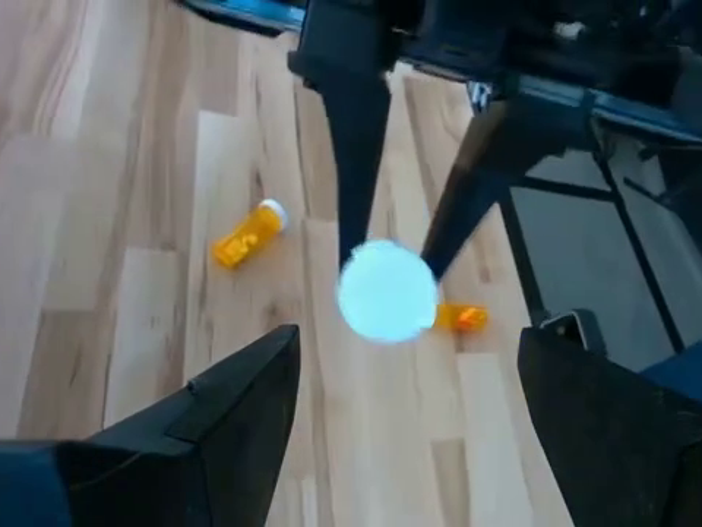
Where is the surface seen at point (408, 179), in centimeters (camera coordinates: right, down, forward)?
(6.0, -8.6, 48.3)

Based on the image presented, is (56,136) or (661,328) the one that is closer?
(56,136)

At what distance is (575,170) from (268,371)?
2238mm

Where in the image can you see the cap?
(385, 293)

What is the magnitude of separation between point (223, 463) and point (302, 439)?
11.16 inches

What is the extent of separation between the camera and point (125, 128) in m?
0.396

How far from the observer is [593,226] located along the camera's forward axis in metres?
1.908

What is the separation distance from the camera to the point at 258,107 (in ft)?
1.498

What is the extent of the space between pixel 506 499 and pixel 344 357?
0.169m

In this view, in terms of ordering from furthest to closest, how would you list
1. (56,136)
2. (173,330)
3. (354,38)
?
(56,136), (173,330), (354,38)

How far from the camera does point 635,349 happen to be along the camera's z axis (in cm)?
166.8

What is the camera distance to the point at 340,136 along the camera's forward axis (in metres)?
0.144

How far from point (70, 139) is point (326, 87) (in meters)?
0.316

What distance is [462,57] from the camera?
5.52 inches

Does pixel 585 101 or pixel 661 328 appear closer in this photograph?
pixel 585 101

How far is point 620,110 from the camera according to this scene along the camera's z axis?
0.471 feet

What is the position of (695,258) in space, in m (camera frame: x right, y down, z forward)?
(1.568, -0.024, 2.057)

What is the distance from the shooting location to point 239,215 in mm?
396
